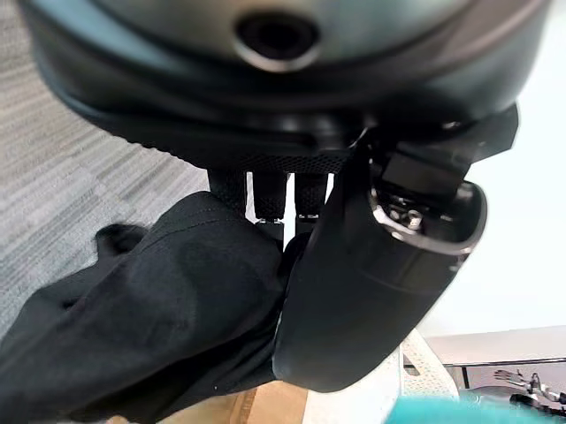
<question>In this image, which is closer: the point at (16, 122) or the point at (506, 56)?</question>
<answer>the point at (506, 56)</answer>
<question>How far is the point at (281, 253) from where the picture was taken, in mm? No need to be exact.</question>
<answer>112 millimetres</answer>
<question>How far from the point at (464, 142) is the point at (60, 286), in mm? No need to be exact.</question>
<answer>156 millimetres</answer>
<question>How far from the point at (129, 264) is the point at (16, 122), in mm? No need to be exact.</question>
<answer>674 millimetres</answer>
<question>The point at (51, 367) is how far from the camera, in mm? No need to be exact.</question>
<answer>87 millimetres</answer>
